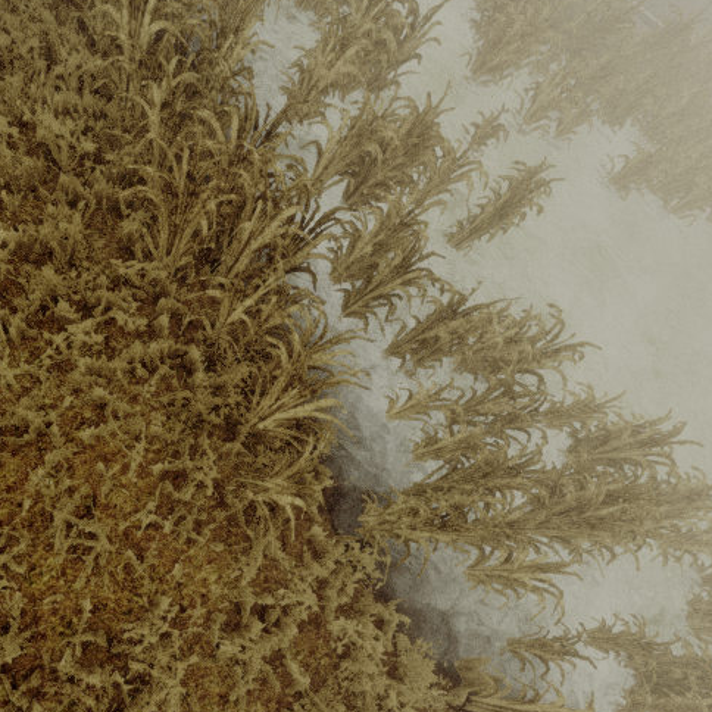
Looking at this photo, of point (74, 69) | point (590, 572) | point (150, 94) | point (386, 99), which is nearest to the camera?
point (150, 94)

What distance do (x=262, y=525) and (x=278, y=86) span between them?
636 centimetres

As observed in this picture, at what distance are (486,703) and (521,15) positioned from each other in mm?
10600

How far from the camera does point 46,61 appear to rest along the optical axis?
5.24m

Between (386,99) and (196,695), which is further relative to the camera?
(386,99)

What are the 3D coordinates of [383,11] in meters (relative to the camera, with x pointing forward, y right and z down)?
(6.98, 0.35, -4.87)

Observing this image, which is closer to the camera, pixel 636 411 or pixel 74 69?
pixel 74 69

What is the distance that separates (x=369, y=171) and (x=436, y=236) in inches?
84.6

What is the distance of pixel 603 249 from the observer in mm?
11096

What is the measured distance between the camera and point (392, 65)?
7.46 m

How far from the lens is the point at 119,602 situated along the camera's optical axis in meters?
3.90

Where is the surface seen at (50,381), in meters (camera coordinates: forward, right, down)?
(4.19, -2.89, 0.25)

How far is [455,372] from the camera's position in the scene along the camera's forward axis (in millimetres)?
7209

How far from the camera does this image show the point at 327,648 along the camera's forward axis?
4.67 meters

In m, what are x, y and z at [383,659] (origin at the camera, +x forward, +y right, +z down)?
(4.92, 0.28, 3.25)

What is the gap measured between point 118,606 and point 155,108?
4.58 m

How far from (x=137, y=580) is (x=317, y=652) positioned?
1.95 m

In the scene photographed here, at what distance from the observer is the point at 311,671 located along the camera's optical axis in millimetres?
4521

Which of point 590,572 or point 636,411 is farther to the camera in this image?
point 636,411

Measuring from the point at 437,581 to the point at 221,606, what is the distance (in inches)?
106

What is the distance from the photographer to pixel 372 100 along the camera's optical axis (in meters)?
8.46

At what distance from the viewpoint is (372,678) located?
4577mm

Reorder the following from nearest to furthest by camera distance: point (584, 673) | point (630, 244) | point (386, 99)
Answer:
point (584, 673)
point (386, 99)
point (630, 244)
